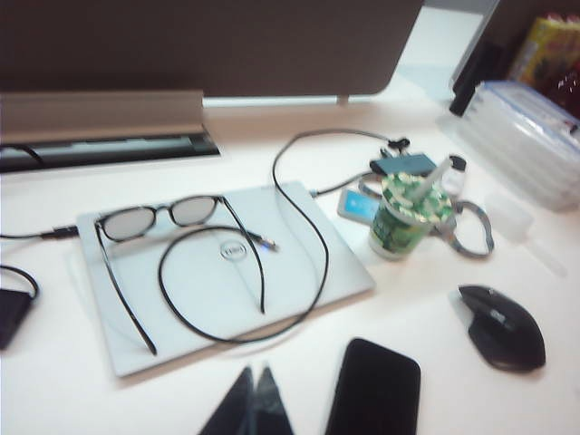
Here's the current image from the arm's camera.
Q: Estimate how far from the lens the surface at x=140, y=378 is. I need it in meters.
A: about 0.369 meters
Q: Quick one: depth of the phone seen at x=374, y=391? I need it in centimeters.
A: about 40.4 centimeters
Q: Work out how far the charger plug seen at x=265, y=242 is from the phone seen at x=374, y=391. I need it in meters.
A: about 0.208 meters
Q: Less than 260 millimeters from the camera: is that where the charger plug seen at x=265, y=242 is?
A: nope
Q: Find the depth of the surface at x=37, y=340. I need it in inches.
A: about 14.7 inches
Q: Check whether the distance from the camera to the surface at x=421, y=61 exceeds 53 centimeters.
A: yep
